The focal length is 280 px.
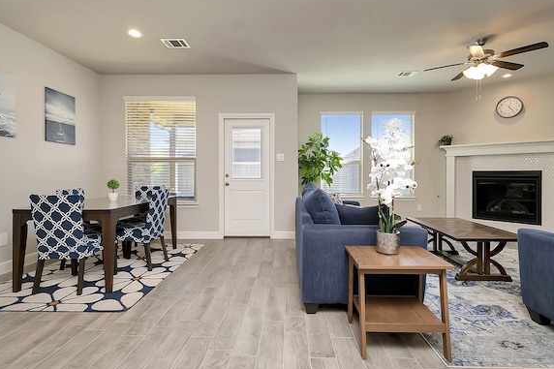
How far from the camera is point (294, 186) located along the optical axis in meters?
4.67

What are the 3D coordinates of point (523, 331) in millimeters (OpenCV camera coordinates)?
(1676, 998, 1911)

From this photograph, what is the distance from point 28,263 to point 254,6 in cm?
390

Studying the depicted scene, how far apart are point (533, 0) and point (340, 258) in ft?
9.77

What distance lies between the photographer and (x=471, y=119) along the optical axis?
5.42 metres

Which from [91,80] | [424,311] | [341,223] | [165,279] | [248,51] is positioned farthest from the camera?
[91,80]

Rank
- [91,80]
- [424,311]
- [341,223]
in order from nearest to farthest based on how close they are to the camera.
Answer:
[424,311]
[341,223]
[91,80]

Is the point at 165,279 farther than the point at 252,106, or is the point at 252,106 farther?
the point at 252,106

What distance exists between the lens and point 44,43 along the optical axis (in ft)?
11.7

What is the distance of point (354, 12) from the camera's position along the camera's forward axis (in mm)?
2771

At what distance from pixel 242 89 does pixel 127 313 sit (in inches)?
140

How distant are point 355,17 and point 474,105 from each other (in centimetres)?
391

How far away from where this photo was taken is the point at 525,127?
191 inches

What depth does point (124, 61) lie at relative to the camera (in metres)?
4.13

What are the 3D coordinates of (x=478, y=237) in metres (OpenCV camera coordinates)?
(1.97, 0.52, 2.72)

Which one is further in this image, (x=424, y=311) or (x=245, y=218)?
(x=245, y=218)

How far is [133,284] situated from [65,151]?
96.4 inches

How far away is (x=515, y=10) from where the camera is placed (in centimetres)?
269

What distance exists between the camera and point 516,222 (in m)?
4.85

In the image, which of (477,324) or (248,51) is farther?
(248,51)

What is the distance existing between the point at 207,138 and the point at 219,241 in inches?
66.4

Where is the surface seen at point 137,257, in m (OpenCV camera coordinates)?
(-1.80, 0.93, 3.73)

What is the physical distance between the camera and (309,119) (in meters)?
5.90
